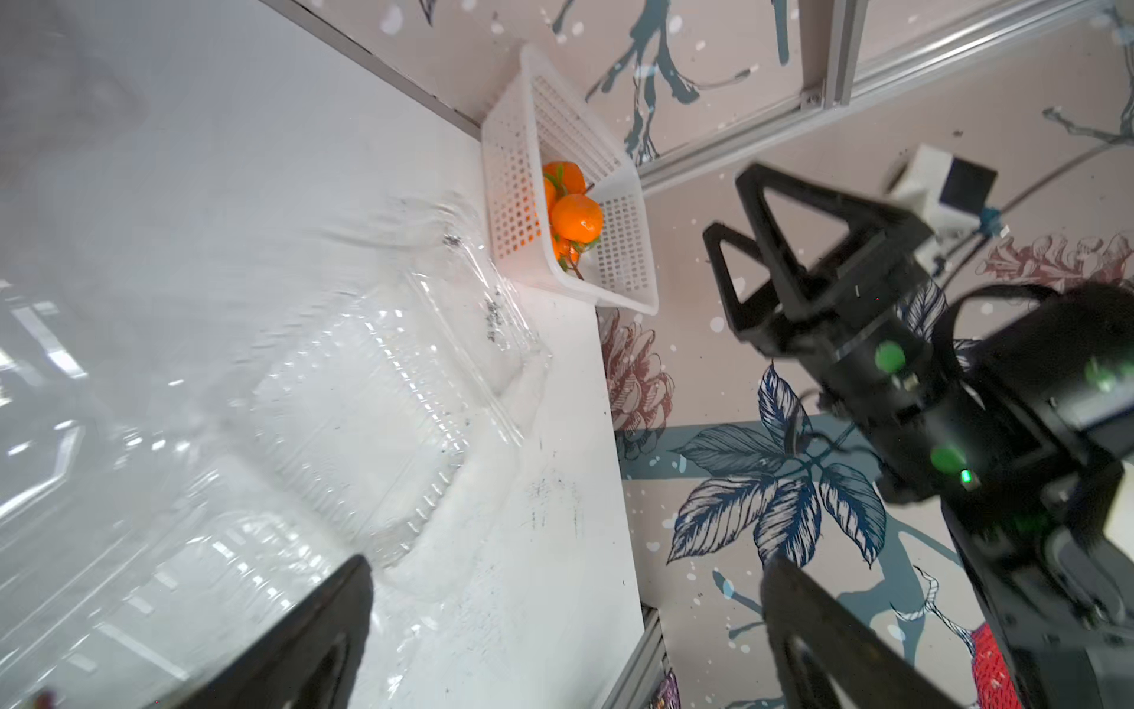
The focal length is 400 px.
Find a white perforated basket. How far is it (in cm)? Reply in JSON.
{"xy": [553, 126], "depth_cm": 55.8}
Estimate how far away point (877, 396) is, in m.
0.227
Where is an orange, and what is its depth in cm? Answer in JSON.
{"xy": [576, 215], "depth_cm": 48.1}
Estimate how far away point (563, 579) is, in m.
0.500
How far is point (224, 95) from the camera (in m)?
0.272
